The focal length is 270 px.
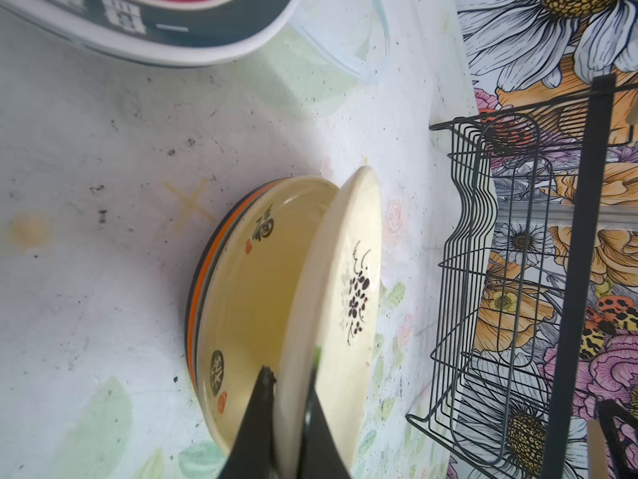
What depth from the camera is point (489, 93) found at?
53.3cm

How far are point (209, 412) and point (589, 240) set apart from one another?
0.340 metres

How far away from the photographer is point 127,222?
0.366 ft

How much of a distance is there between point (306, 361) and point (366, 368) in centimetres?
13.5

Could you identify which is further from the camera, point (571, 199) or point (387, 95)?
point (571, 199)

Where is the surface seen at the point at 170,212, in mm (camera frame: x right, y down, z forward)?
(-75, -13, 126)

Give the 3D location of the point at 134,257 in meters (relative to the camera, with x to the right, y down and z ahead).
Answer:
(-0.086, 0.008, 0.115)

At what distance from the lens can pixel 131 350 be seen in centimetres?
11.9

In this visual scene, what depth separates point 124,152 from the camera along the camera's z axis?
107 millimetres

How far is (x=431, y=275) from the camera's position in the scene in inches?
17.35

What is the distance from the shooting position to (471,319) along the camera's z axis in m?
0.706

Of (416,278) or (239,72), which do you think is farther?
(416,278)

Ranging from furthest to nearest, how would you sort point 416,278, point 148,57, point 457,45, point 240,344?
point 457,45 → point 416,278 → point 240,344 → point 148,57

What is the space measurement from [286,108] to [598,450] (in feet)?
1.997

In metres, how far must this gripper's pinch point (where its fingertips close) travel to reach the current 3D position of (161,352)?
0.077

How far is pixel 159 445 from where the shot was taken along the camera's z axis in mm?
135

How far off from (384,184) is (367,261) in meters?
0.147

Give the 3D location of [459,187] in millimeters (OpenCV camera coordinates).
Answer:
(240, -86, 504)

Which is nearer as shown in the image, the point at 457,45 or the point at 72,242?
the point at 72,242

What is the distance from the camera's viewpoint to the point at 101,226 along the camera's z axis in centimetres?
10.4

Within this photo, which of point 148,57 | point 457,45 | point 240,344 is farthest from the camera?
point 457,45

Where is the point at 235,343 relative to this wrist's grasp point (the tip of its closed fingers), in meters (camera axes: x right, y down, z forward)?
(-0.029, 0.001, 0.038)

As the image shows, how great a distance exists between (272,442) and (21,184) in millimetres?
117

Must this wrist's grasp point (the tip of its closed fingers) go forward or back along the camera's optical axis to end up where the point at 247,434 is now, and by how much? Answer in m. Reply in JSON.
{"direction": "back", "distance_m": 0.030}

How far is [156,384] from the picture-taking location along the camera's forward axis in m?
0.130

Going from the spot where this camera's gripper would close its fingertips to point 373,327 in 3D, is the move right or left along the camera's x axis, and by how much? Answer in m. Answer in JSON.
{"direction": "right", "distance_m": 0.051}
